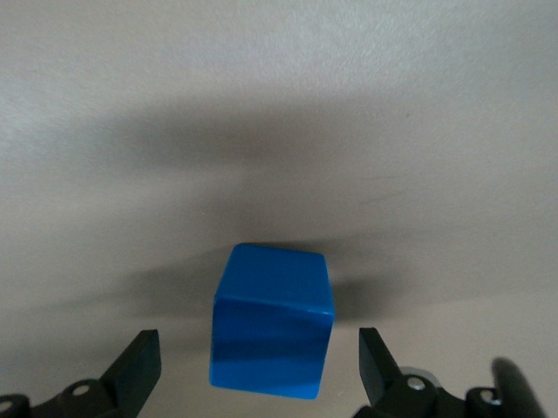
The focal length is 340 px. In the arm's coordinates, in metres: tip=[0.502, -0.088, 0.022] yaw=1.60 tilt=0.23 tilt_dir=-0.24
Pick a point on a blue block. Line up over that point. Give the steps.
Blue block: pixel (274, 313)
Where the gripper would land: (258, 333)
Offset right in the image ≈ 0.010 m
Offset up in the image ≈ 0.024 m
Image right, in the arm's axes = (cos(yaw), sin(yaw)) = (cos(1.60), sin(1.60)) = (-0.029, 1.000)
Image up, in the arm's axes = (-sin(yaw), cos(yaw)) = (-1.000, -0.029)
Move = offset right × image right + offset up × image up = 0.010 × (-0.029, 1.000) + 0.024 × (-1.000, -0.029) = (-0.024, 0.009) m
Goal = tip + move = (0.502, -0.088) + (-0.024, 0.009) = (0.478, -0.079) m
Distance to move = √((-0.024)² + 0.009²) = 0.026 m
Already lined up (within 0.02 m)? 0.026 ≥ 0.02, so no
